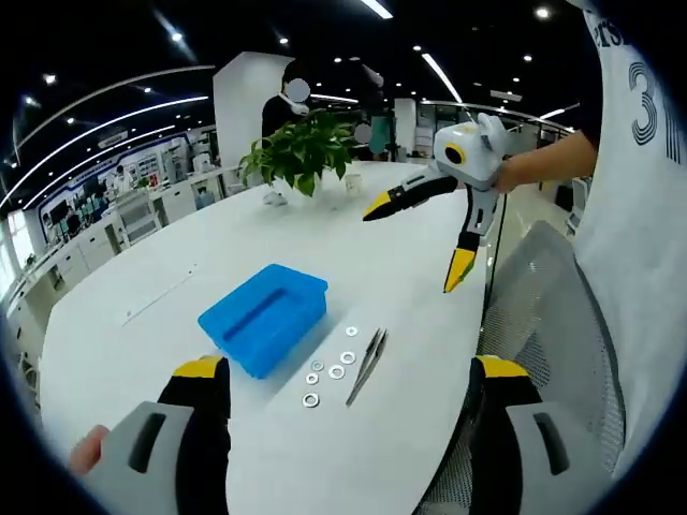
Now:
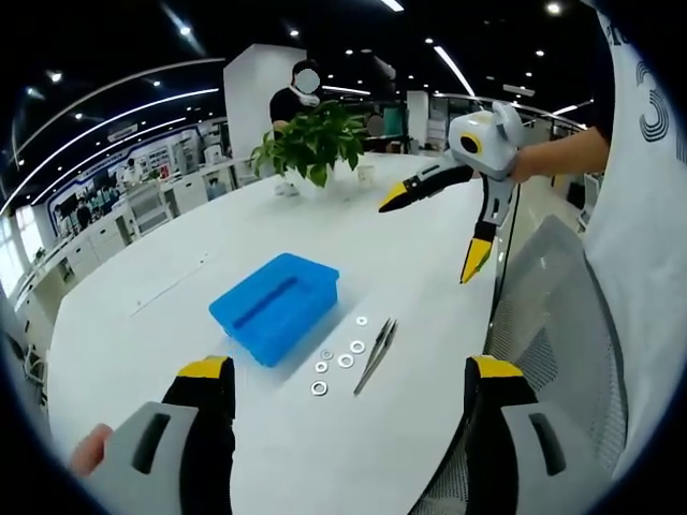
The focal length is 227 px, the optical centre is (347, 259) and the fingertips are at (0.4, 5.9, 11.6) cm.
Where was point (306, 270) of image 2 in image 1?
[294, 281]
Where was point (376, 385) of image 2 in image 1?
[367, 395]
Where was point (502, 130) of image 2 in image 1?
[487, 141]
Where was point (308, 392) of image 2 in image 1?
[300, 404]
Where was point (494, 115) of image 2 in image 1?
[479, 126]
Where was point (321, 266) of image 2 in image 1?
[309, 277]
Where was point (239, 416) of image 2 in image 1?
[234, 419]
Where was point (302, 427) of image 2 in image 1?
[294, 437]
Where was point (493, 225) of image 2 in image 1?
[476, 235]
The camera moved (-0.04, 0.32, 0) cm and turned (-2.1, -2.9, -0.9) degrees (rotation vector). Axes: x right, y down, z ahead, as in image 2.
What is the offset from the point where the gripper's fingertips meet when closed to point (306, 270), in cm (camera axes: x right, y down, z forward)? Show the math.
In image 1: (294, 281)
Lens distortion: small
Without the rotation = (294, 281) rotated by (2.1, 2.9, 0.9) degrees = (306, 272)
Shift in y = 272 − 270 = 2 px, too small to triangulate
Depth ≈ 36.5 cm
Right of the camera = (x − centre x) × depth ÷ focal length = (306 − 347) × 36.5 ÷ 227 = -6.6 cm
Down from the camera = (y − centre y) × depth ÷ focal length = (270 − 259) × 36.5 ÷ 227 = 1.8 cm
Offset = (right, down, depth) − fingertips = (-6.6, 1.8, 36.5) − (0.4, 5.9, 11.6) = (-7.0, -4.1, 24.9) cm
Between the fingers? no
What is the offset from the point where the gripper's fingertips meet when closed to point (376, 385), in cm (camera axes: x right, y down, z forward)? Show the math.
In image 1: (367, 395)
Lens distortion: too large to triangulate
Depth ≈ 22.9 cm
Right of the camera ≈ 3.2 cm
Down from the camera ≈ 14.3 cm
Offset = (right, down, depth) − fingertips = (3.2, 14.3, 22.9) − (0.4, 5.9, 11.6) = (2.8, 8.4, 11.3) cm
Between the fingers? no
